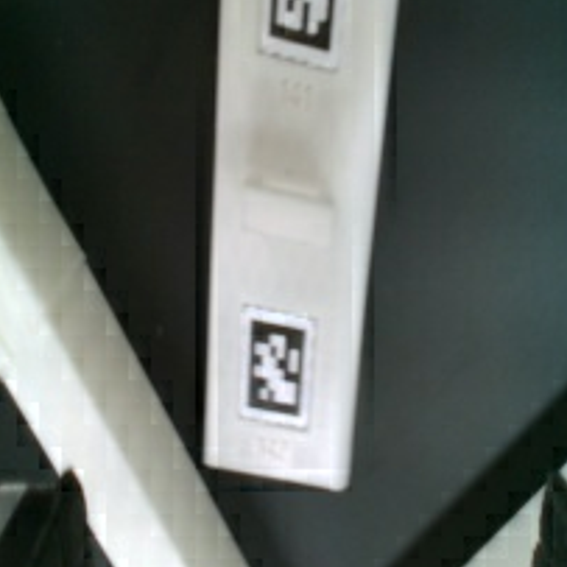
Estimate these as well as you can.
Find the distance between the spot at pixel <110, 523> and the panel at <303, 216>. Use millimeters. about 89 millimeters
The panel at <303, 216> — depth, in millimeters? about 131 millimeters
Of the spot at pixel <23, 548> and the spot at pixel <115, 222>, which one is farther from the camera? the spot at pixel <115, 222>
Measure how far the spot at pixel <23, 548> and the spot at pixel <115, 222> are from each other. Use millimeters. about 105 millimeters
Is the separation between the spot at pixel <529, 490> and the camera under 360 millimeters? yes
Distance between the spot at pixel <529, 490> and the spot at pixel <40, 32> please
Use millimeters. about 209 millimeters
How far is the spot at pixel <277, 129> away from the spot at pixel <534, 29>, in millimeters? about 89 millimeters
